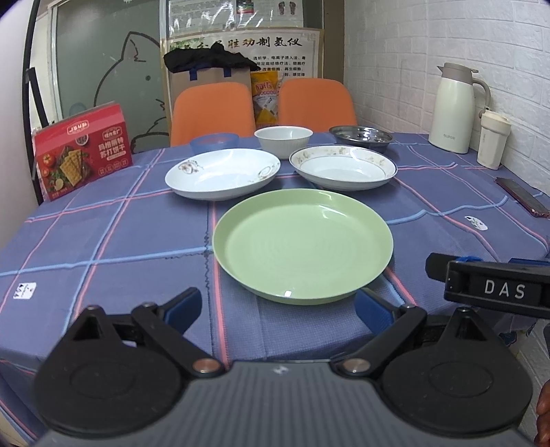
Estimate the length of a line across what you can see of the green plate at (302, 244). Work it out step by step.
Real size ≈ 17.4 cm
Edges: (212, 246), (393, 246)
Size in pixels = 393 - 212 = 181 px
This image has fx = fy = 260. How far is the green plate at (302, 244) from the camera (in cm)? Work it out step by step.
Distance = focal length × real size / size in pixels = 260 × 17.4 / 181 = 25.0 cm
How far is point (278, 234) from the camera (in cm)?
27.9
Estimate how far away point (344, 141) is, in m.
0.477
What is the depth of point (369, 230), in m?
0.272
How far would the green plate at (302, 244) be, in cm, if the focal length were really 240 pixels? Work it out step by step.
Distance = focal length × real size / size in pixels = 240 × 17.4 / 181 = 23.1 cm
